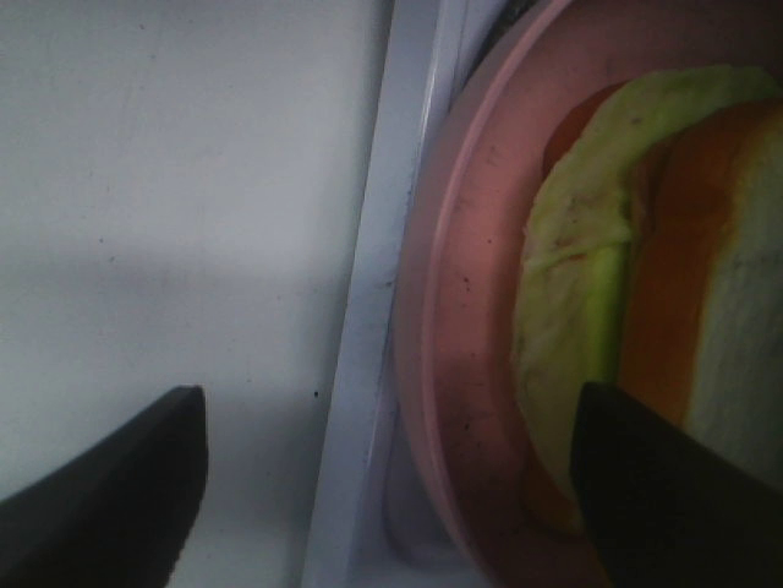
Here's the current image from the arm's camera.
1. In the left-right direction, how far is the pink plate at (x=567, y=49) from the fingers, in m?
0.051 metres right
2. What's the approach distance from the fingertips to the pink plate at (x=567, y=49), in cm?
8.2 centimetres
